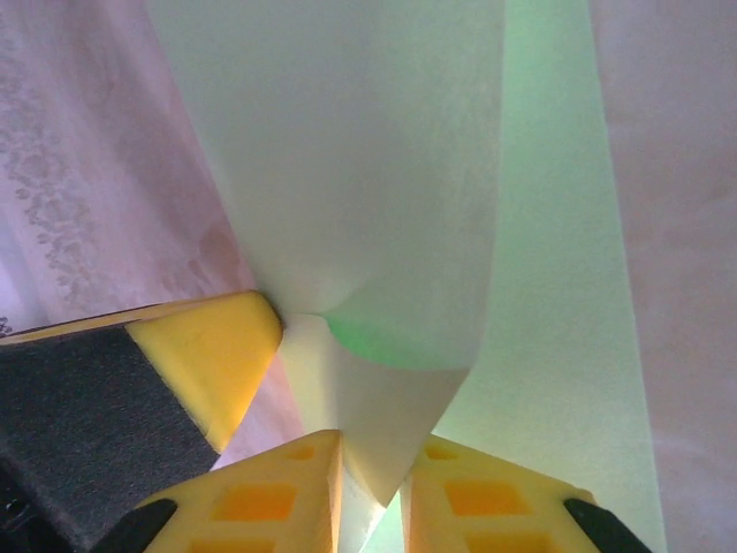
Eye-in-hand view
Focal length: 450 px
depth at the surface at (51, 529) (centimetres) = 9.5
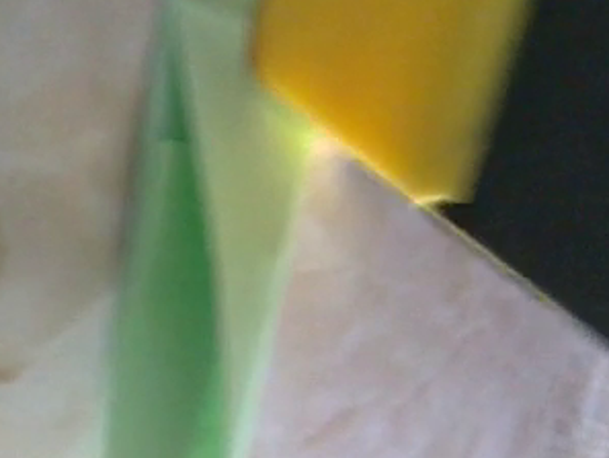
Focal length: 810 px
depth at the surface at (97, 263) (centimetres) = 12.0
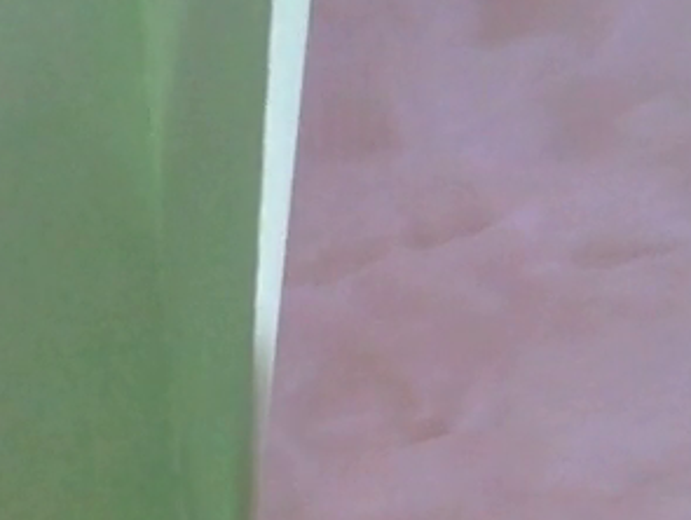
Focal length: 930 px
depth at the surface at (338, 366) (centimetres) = 21.6
